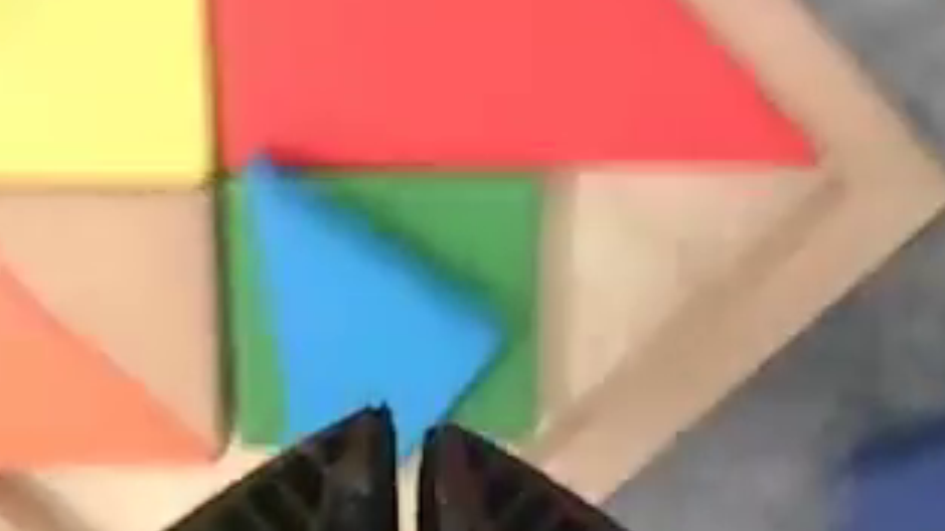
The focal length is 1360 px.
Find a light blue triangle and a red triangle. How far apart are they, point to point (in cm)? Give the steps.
Light blue triangle: at (372, 327), depth ~ 15.8 cm
Red triangle: at (427, 4), depth ~ 15.0 cm
Offset across the image ~ 3.7 cm
Depth offset = 15.8 - 15.0 = 0.8 cm
Total distance = sqrt(offset across the image**2 + depth offset**2) = sqrt(3.7**2 + 0.8**2) = 3.8 cm
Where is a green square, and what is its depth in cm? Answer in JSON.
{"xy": [472, 224], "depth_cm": 15.7}
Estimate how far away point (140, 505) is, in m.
0.174
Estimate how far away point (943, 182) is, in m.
0.162
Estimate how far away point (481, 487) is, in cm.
11.8
